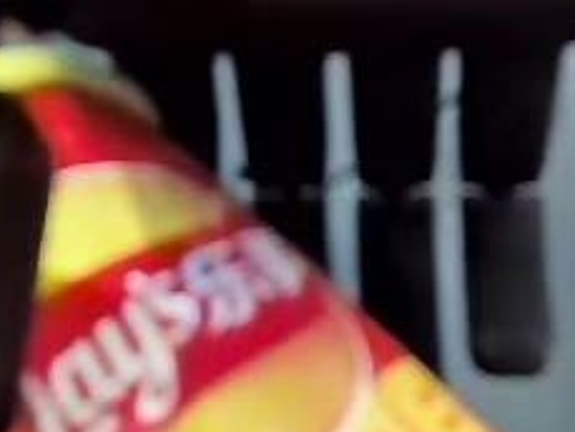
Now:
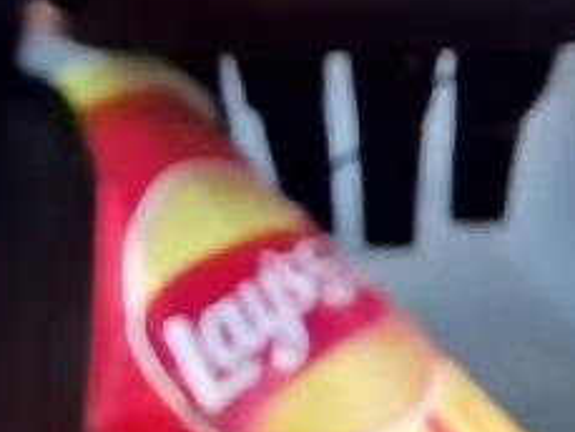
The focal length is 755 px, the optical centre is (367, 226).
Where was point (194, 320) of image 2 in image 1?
moved
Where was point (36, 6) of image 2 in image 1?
on the gripper
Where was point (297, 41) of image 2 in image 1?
on the gripper
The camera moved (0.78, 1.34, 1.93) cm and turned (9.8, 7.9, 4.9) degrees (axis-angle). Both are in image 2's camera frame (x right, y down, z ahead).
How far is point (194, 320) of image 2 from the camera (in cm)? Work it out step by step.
Same point in image 1: it moved, so can't triangulate
Estimated depth ≈ 9.2 cm
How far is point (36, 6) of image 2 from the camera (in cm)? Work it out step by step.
Same point in image 1: it moves with the camera, so can't triangulate
Estimated depth ≈ 6.9 cm
